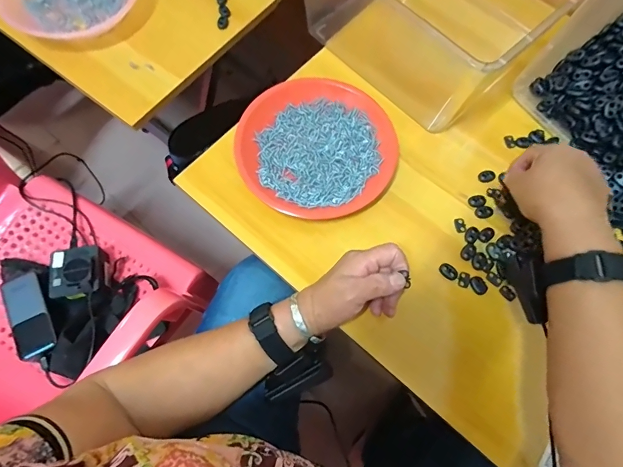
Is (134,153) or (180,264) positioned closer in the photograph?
(180,264)

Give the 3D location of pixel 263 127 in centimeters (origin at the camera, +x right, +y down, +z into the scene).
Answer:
(-6.1, -13.6, 48.7)

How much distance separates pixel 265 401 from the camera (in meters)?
0.431

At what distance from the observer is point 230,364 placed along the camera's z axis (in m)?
0.367

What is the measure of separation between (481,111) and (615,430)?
39.7 centimetres

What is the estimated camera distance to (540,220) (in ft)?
1.157

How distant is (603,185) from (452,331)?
29.2 centimetres

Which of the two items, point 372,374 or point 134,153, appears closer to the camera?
point 372,374

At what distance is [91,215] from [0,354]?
0.256 meters

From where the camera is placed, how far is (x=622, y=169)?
461mm

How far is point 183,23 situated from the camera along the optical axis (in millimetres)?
564

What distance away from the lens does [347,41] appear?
53.7 centimetres

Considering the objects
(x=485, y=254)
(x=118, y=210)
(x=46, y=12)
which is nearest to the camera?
(x=485, y=254)

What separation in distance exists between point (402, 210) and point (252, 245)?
0.644 feet

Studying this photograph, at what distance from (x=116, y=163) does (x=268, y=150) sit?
748 millimetres

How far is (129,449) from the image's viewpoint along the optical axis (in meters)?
0.260

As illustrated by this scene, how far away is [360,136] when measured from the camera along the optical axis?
484mm

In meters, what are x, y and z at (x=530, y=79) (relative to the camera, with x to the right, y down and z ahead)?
(0.297, -0.208, 0.509)

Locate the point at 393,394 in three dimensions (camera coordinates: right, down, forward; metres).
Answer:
(0.174, 0.343, 0.800)

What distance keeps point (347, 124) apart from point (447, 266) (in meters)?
0.218

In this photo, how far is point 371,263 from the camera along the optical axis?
14.30 inches

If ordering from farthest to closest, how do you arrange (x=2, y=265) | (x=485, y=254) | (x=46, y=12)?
1. (x=2, y=265)
2. (x=46, y=12)
3. (x=485, y=254)

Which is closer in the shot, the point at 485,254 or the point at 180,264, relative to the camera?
the point at 485,254
